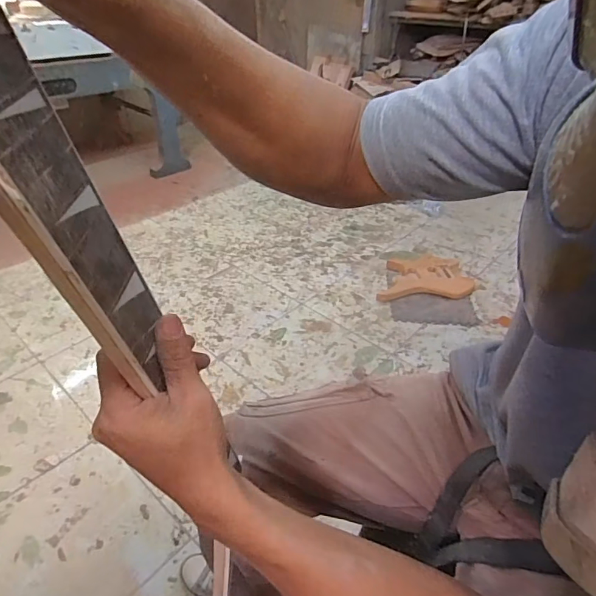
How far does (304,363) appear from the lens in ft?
4.638

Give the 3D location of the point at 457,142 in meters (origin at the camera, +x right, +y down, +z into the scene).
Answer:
(0.102, -0.100, 0.284)

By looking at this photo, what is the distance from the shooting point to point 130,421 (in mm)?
290

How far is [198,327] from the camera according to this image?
1545 millimetres

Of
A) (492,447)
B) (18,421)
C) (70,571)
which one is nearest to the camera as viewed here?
(492,447)

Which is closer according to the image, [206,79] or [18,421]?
[206,79]

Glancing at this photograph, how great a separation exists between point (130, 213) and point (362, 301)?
1272 millimetres

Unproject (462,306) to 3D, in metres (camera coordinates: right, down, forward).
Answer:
(0.603, 0.032, 1.625)

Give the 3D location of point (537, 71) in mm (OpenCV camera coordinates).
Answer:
(131, -124, 242)

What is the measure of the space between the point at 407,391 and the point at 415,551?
19.2 cm

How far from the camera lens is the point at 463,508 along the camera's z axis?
1.554 feet

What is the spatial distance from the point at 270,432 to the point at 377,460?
144 mm

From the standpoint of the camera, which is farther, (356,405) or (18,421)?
(18,421)

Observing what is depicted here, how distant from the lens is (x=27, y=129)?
20.1cm

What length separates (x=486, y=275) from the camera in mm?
1814

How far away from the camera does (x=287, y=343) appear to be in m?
1.486

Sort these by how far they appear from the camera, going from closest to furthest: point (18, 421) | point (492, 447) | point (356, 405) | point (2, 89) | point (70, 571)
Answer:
point (2, 89)
point (492, 447)
point (356, 405)
point (70, 571)
point (18, 421)

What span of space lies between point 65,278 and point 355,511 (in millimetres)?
464

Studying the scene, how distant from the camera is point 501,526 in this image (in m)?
0.441

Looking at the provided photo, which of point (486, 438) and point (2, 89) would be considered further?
point (486, 438)

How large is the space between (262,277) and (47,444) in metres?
0.939

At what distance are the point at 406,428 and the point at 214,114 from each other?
1.392ft

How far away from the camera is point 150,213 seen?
2234 millimetres
